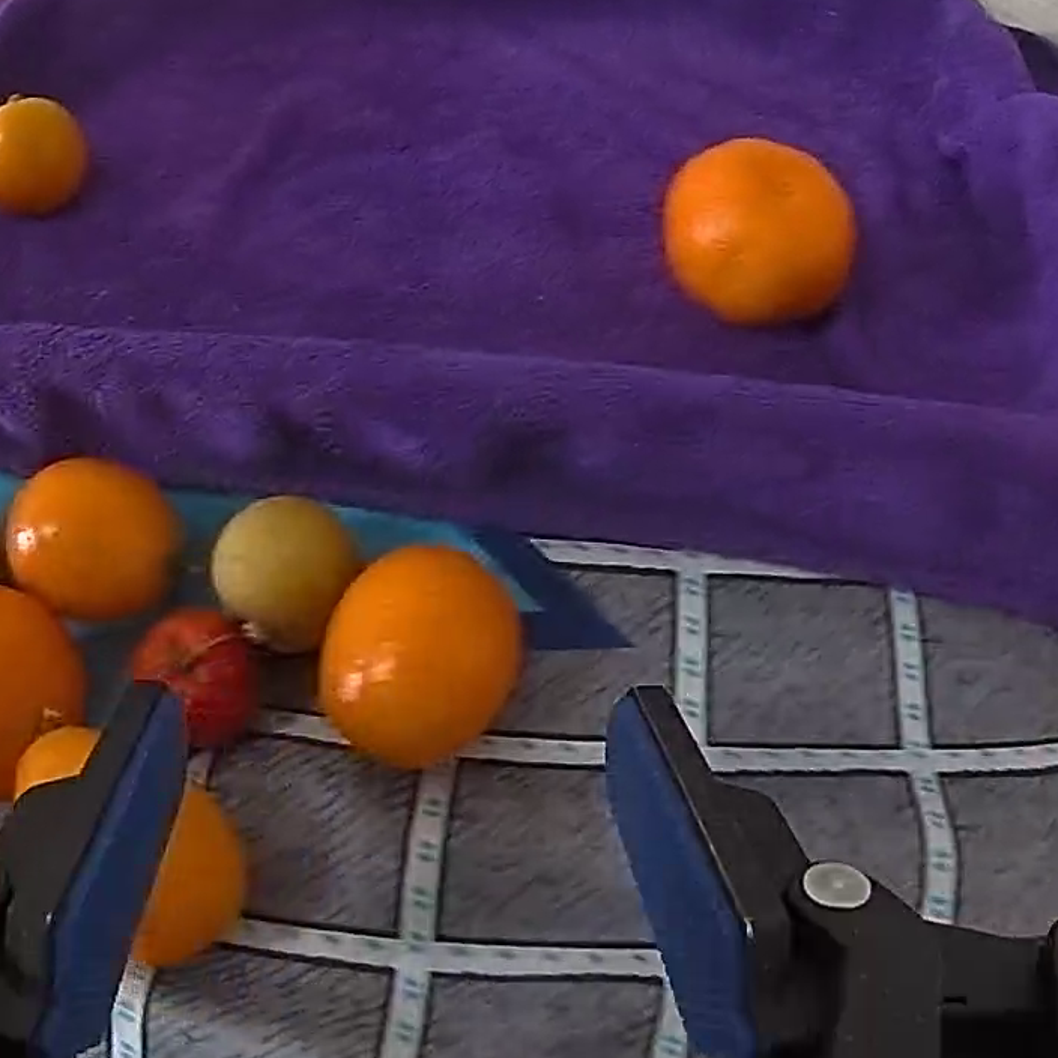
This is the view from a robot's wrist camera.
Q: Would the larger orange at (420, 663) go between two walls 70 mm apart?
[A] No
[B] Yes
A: B
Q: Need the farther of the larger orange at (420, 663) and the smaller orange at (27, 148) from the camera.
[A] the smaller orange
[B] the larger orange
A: A
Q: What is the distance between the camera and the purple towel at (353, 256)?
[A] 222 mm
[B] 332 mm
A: A
